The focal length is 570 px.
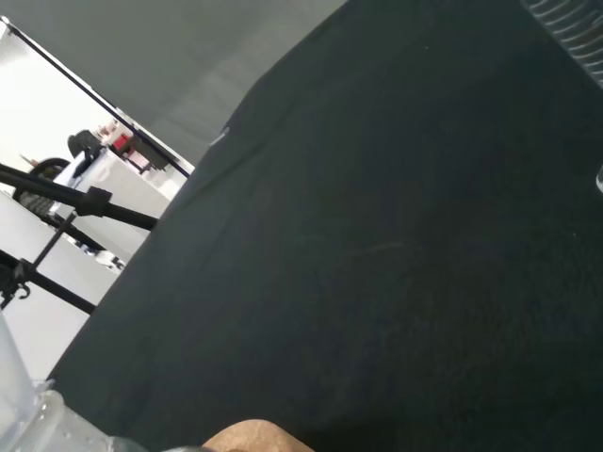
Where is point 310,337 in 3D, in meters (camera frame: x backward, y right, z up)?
(-0.264, 0.003, -0.051)

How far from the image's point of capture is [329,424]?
21.3 cm

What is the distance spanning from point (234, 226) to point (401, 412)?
305 mm

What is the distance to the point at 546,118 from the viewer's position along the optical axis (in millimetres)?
241

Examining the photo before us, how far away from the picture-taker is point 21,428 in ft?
0.47

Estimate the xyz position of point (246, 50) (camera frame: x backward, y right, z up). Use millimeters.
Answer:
(-1779, -177, 545)

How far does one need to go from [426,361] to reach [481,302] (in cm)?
2.7

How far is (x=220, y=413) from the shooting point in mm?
279

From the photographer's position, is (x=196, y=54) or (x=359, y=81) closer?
(x=359, y=81)

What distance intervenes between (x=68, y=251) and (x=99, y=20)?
98.1 centimetres

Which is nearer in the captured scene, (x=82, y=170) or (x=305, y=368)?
(x=305, y=368)

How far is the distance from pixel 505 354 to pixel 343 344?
81mm

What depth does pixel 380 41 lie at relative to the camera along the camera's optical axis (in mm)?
522

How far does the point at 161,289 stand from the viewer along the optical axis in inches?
20.03

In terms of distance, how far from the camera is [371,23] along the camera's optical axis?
599 millimetres

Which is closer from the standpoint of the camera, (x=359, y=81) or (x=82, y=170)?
(x=359, y=81)

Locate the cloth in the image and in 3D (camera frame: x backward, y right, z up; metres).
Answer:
(377,255), at (-0.269, 0.034, -0.014)

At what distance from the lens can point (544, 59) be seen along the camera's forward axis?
0.28 metres
